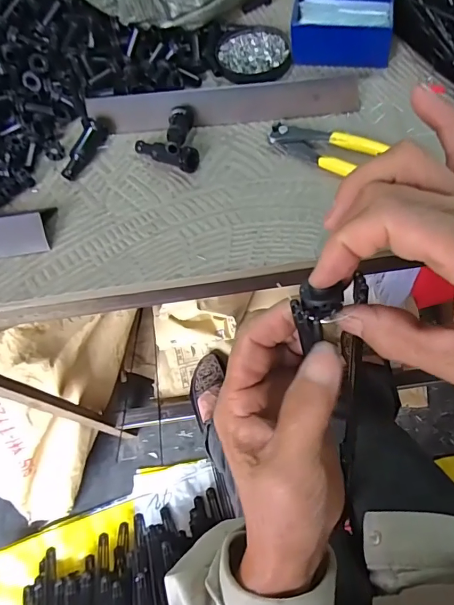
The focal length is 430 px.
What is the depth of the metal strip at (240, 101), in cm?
45.2
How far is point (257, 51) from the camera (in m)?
0.49
